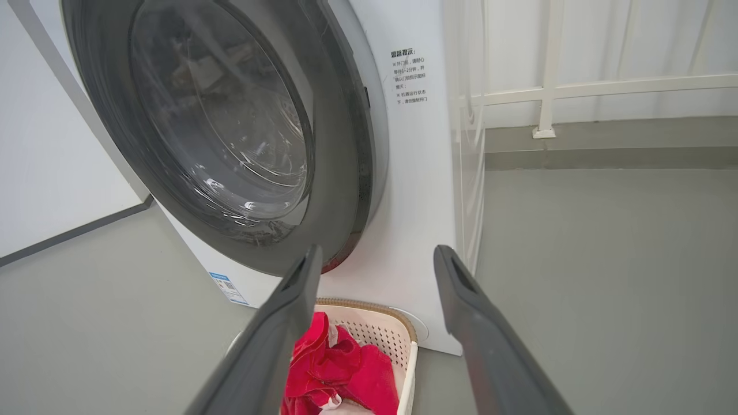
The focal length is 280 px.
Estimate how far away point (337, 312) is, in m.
0.51
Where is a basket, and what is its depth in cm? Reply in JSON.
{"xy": [380, 327], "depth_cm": 48.3}
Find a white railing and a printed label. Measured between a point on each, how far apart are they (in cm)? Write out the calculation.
White railing: at (546, 93), depth ~ 95.8 cm
Printed label: at (408, 62), depth ~ 25.9 cm
Gap in the image plane ~ 63.2 cm
Depth gap = 95.8 - 25.9 = 69.9 cm
Straight-line distance = sqrt(gap in the image plane**2 + depth gap**2) = sqrt(63.2**2 + 69.9**2) = 94.2 cm
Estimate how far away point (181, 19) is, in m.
0.34
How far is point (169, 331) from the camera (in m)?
0.74
